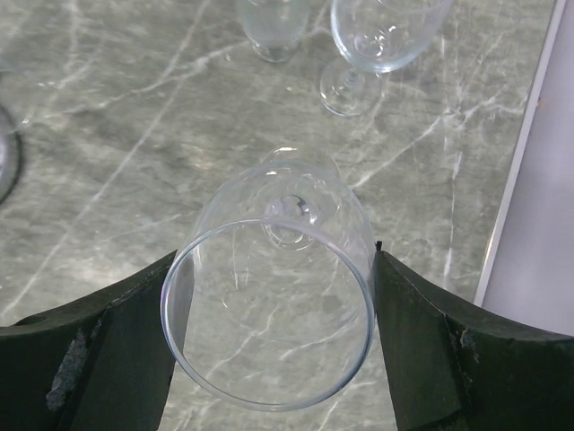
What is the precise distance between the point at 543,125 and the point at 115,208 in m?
0.495

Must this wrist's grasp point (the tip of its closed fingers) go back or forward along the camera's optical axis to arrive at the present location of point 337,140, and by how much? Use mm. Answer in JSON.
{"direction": "forward", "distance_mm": 245}

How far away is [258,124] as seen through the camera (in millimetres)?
392

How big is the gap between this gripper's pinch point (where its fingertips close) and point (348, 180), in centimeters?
26.1

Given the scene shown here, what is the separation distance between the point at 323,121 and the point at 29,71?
32.9 centimetres

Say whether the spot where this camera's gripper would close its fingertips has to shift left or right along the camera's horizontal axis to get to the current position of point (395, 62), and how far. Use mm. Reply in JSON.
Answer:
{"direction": "right", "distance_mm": 83}

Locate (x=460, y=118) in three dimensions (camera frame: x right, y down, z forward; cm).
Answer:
(19.0, -10.8, 39.9)

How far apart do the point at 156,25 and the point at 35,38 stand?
0.436ft

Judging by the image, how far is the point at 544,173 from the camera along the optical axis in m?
0.388

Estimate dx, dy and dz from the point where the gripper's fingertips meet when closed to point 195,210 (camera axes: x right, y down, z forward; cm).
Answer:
(-10.3, -2.2, 24.0)

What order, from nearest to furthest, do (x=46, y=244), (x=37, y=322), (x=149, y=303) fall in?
(x=37, y=322) → (x=149, y=303) → (x=46, y=244)

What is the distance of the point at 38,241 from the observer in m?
0.384

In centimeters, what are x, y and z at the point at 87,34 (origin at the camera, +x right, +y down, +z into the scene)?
(-22.8, -19.8, 38.6)

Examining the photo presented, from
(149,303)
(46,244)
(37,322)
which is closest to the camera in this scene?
(37,322)

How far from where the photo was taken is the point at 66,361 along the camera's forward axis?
0.066 meters

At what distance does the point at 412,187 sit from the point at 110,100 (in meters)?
0.349

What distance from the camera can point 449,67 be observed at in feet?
1.308

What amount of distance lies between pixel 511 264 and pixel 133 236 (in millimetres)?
424

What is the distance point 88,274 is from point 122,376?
1.151ft

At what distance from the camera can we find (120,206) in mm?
387

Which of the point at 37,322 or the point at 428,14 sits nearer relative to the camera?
the point at 37,322

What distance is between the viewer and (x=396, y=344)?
108 millimetres

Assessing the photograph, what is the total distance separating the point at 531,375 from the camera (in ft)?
0.165

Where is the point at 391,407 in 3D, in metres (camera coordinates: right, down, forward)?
(0.111, 0.219, 0.396)

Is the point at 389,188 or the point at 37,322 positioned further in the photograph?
the point at 389,188

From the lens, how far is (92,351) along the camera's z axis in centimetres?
7.5

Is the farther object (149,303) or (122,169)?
(122,169)
